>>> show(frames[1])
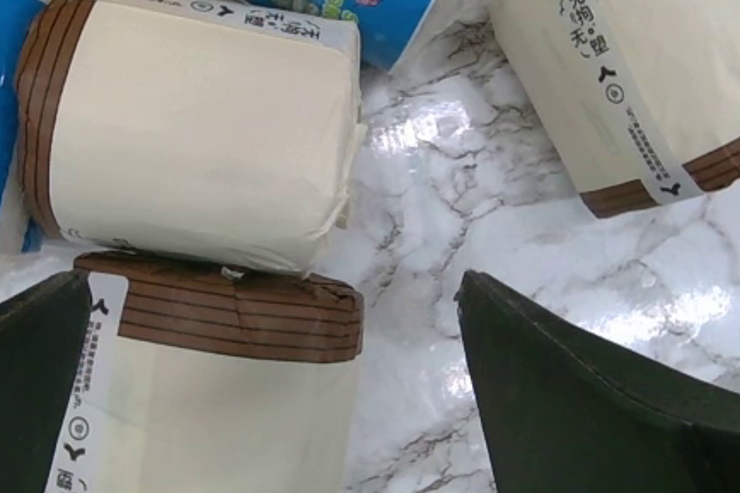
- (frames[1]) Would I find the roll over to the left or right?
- left
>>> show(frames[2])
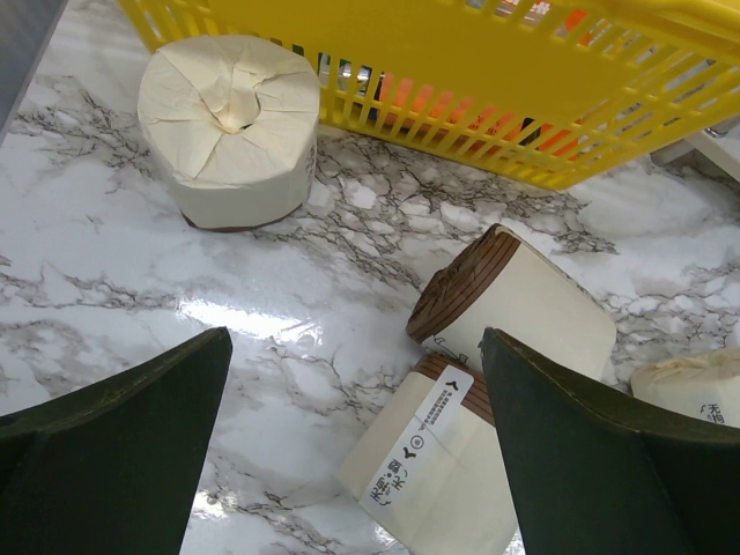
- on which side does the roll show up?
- left
